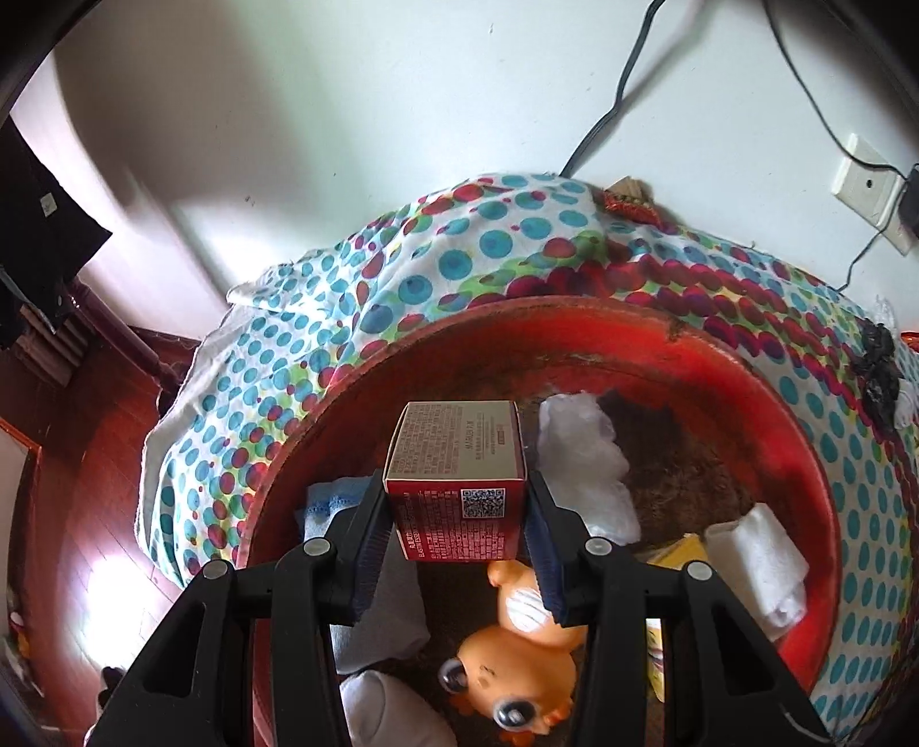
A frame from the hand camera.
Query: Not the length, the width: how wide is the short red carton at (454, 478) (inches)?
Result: I'd say 1.7 in.
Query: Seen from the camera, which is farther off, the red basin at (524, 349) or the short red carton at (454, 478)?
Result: It's the red basin.
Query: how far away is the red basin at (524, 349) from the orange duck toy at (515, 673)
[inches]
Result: About 6.7 in.
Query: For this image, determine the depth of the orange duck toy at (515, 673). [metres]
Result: It's 0.096 m away.
